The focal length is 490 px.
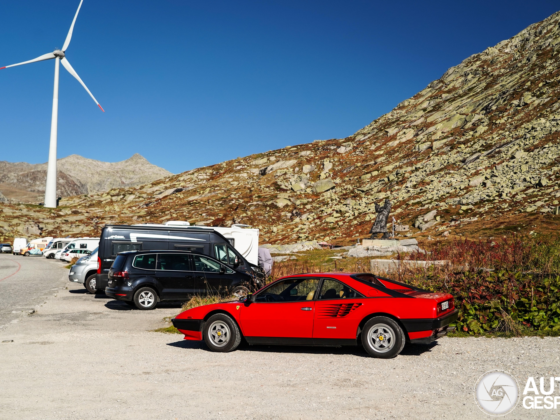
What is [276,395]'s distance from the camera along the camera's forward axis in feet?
19.2

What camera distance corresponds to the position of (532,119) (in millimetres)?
60519

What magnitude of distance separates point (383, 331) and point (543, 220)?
95.0 feet

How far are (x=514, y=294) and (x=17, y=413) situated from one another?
28.0 ft

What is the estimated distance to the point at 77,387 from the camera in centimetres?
633

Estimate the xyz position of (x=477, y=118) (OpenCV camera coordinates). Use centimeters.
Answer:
(2950, -1360, 7297)

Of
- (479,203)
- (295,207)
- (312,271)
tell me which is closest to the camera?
(312,271)

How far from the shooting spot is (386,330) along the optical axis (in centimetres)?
782

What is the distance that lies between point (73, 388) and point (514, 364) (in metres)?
6.11

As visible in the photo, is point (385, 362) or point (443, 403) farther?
point (385, 362)

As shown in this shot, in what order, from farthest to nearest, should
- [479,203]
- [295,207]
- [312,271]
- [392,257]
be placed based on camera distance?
[295,207]
[479,203]
[392,257]
[312,271]

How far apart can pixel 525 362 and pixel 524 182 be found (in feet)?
141

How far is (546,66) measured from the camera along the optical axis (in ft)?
241

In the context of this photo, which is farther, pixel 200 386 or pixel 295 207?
pixel 295 207

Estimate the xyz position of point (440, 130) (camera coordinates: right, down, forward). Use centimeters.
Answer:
(2561, -1272, 7799)

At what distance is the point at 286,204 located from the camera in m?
71.8

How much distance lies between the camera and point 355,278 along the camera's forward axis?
27.7ft

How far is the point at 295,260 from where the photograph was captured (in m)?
26.0

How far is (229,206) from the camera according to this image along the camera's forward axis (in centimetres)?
7541

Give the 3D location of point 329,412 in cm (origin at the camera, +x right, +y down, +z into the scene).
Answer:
(53, 215, 517)

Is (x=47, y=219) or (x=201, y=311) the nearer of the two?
(x=201, y=311)

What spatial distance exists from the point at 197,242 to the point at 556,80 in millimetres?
65157

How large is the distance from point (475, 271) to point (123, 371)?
7698 millimetres
